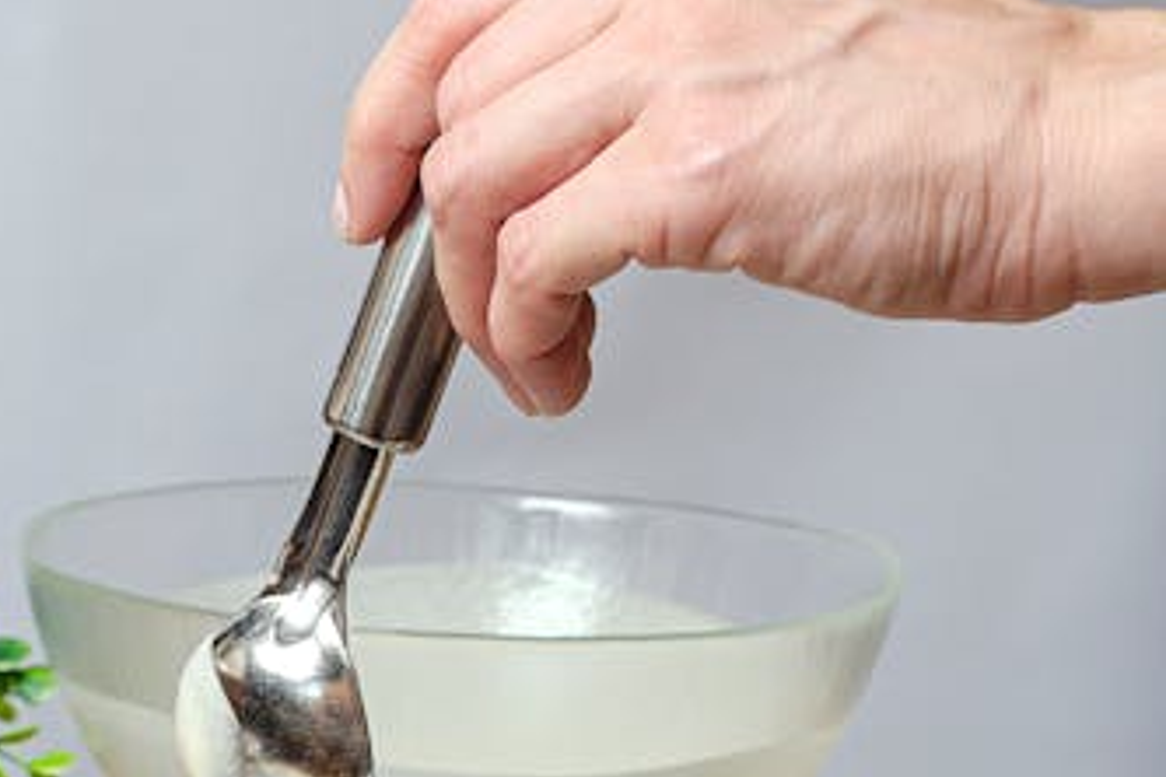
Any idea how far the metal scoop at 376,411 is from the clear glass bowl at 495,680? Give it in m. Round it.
0.20
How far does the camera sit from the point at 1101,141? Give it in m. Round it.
0.88
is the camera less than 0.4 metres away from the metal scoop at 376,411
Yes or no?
No
